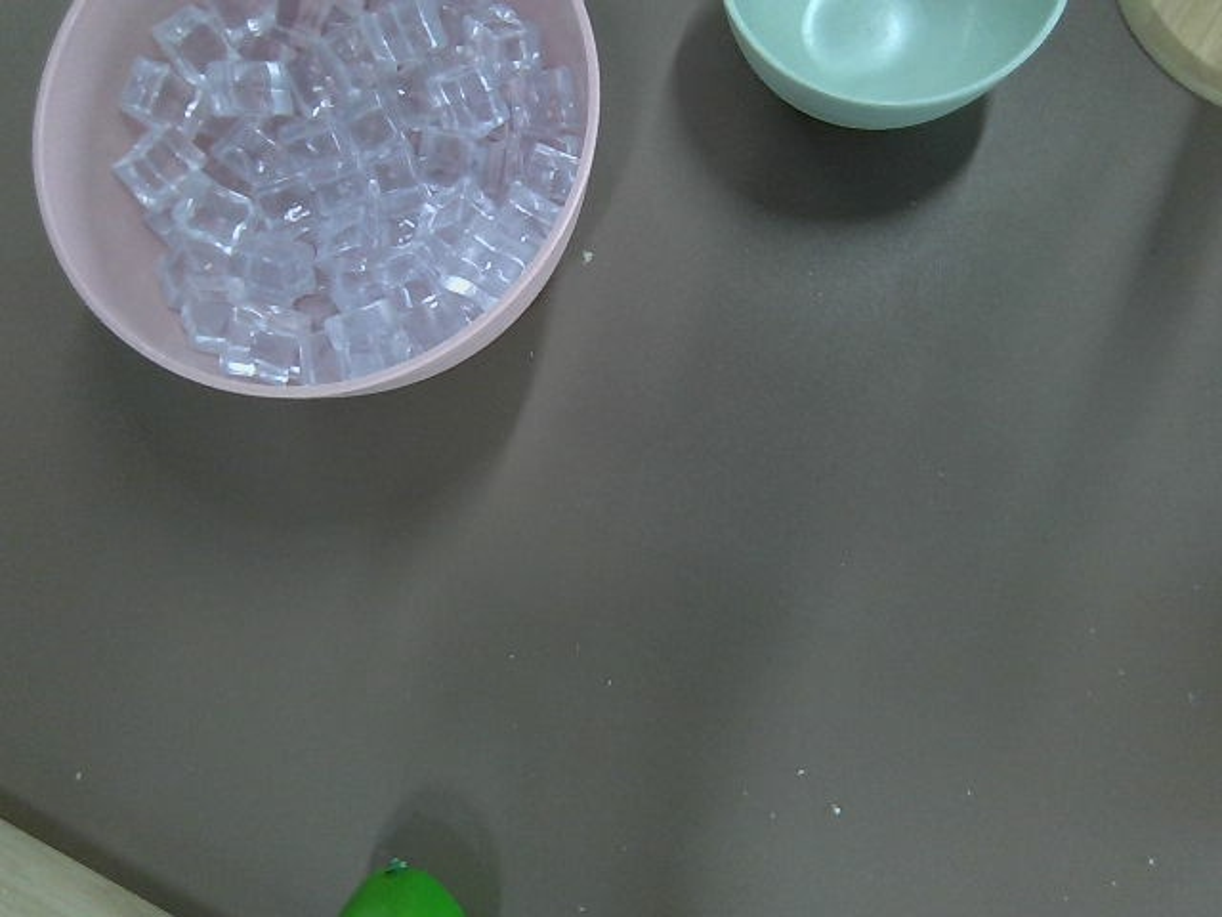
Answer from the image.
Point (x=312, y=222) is 42 mm above the table.
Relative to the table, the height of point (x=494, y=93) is 50 mm.
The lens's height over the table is 366 mm.
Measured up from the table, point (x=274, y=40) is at 55 mm.
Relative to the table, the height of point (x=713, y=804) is 0 mm.
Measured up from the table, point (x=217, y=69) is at 62 mm.
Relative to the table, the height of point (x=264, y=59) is 52 mm.
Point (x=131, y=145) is 60 mm above the table.
